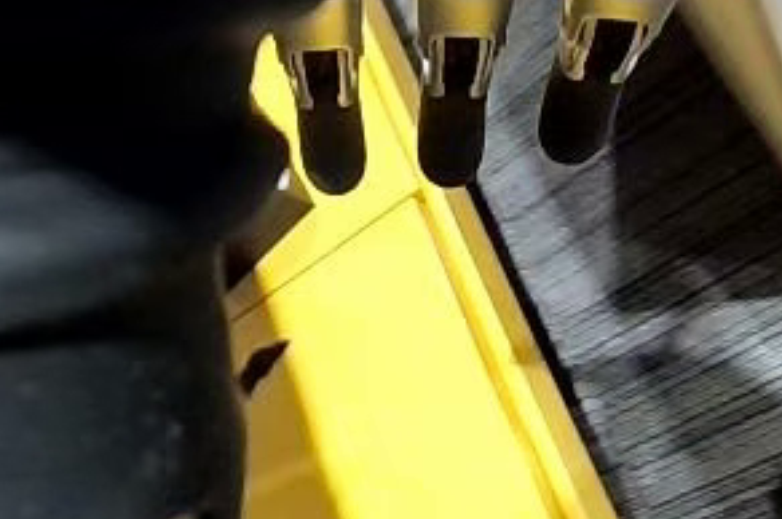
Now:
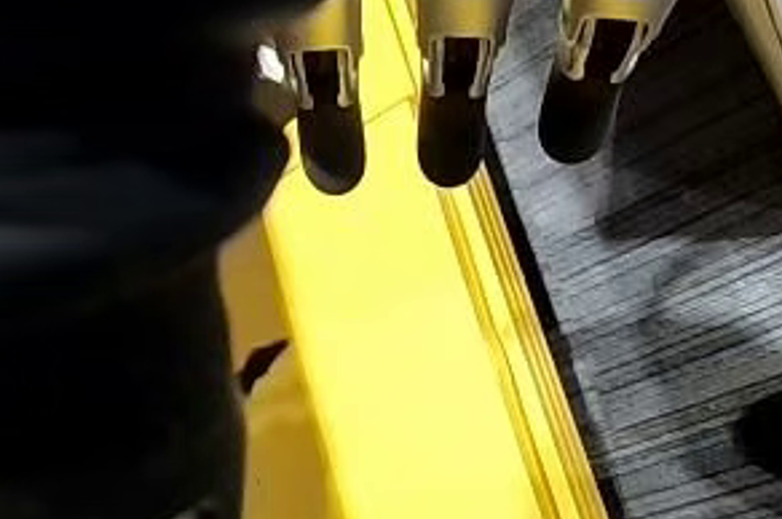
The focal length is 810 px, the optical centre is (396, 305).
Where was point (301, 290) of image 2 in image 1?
[319, 394]
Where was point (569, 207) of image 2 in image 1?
[577, 283]
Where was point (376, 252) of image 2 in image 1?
[394, 351]
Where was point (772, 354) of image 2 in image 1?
out of view
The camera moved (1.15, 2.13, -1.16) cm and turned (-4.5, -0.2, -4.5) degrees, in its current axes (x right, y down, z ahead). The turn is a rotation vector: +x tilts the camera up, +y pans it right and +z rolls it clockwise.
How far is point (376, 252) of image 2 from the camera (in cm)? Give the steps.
In image 1: (394, 351)
Lens distortion: small
With the camera's turn undone = (394, 351) rotated by (4.5, 0.2, 4.5) degrees = (396, 287)
Shift in y = 287 - 252 = 35 px
Pixels from centre = 287 - 305 = -18 px
Depth = (focal length * move down - pixels from centre * move ahead) / shift = (810 * 2.13 - (-18) * (-1.16)) / 35 = (1725.3 - 20.88) / 35 = 1704.42 / 35 = 48.7 cm
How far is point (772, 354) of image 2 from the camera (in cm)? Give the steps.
In image 1: out of view, so can't triangulate
Depth ~ 56.8 cm
